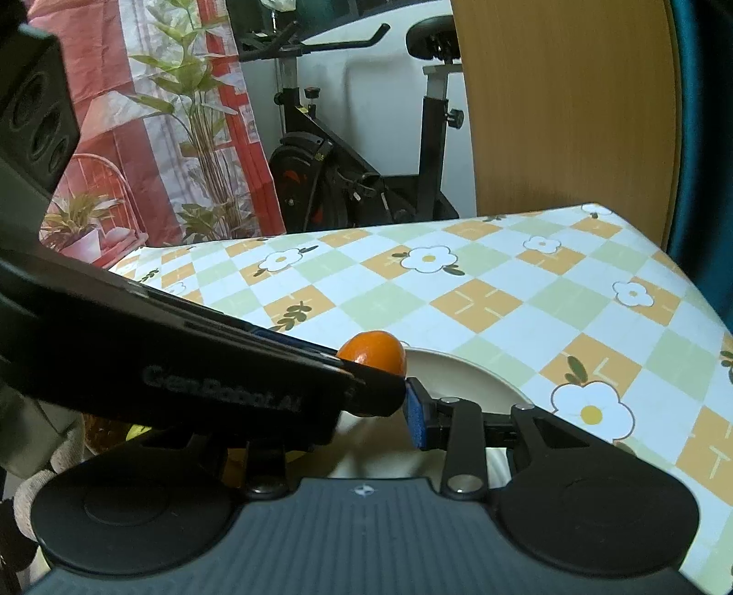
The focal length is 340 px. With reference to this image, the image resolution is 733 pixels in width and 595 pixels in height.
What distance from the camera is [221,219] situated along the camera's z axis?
1.084m

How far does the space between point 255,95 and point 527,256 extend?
1.441 meters

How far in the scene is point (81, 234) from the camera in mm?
729

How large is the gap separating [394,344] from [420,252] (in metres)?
0.222

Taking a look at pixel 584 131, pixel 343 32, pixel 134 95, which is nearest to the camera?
pixel 584 131

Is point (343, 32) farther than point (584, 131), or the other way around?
point (343, 32)

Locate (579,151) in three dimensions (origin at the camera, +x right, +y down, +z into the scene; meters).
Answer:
(0.287, -0.201, 0.360)

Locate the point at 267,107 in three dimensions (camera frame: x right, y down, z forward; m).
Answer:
(-0.437, -0.872, 1.318)

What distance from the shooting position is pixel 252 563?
0.122 feet

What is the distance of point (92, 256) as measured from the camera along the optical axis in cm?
77.3

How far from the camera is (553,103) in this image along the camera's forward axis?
1.133 feet

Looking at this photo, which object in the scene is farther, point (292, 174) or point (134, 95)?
point (292, 174)

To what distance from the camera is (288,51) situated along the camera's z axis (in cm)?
89.7

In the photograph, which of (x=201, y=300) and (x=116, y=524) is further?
(x=201, y=300)

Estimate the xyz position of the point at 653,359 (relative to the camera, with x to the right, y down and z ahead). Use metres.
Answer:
(0.199, 0.041, 0.171)

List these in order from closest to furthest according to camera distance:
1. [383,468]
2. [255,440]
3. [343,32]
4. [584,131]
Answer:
[255,440] < [383,468] < [584,131] < [343,32]

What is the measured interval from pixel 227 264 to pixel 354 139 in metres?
1.114

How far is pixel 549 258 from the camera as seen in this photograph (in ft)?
0.980

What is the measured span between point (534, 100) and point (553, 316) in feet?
1.050

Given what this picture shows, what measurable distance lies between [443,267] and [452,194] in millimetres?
915

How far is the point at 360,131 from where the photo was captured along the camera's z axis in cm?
129.7

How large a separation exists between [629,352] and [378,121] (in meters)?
1.274

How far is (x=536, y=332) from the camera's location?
223 millimetres
